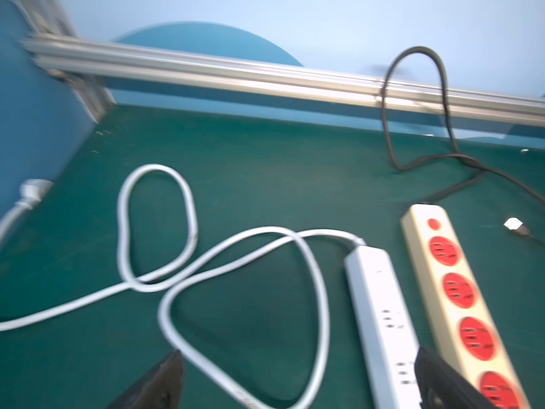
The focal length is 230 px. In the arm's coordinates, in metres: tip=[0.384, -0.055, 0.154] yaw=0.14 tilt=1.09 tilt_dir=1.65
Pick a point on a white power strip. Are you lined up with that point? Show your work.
White power strip: at (379, 308)
Going straight down, the gripper lands at: (282, 376)
Error right in the image ≈ 0.087 m
Error up in the image ≈ 0.048 m
Image right, in the arm's axes = (cos(yaw), sin(yaw)) = (cos(0.14), sin(0.14)) = (0.990, 0.140)
Image up, in the arm's axes = (-sin(yaw), cos(yaw)) = (-0.140, 0.990)
Move = error right × image right + error up × image up = 0.087 × (0.990, 0.140) + 0.048 × (-0.140, 0.990) = (0.079, 0.060) m
Goal = tip + move = (0.384, -0.055) + (0.079, 0.060) = (0.463, 0.005) m
Distance to move = √(0.079² + 0.060²) = 0.099 m
Lined up (within 0.02 m)? 0.099 ≥ 0.02, so no
